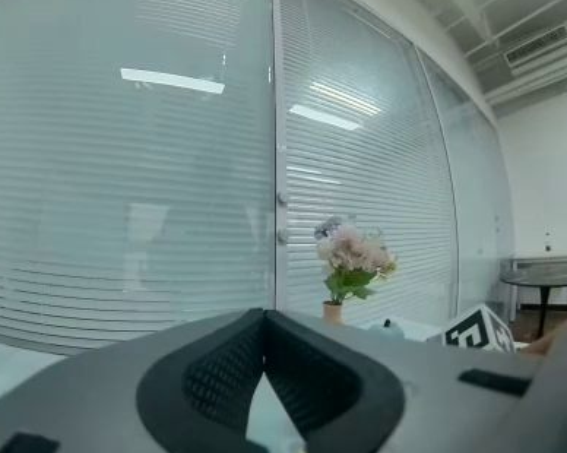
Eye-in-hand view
**What's the depth of pixel (307, 59) in this frame in cm?**
66.0

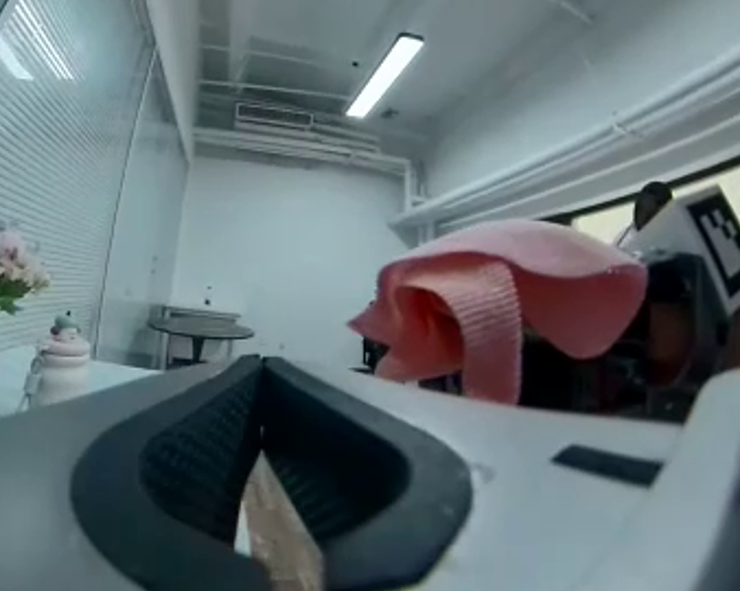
**What's the depth of pixel (447, 226) in this frame in cm?**
409.1

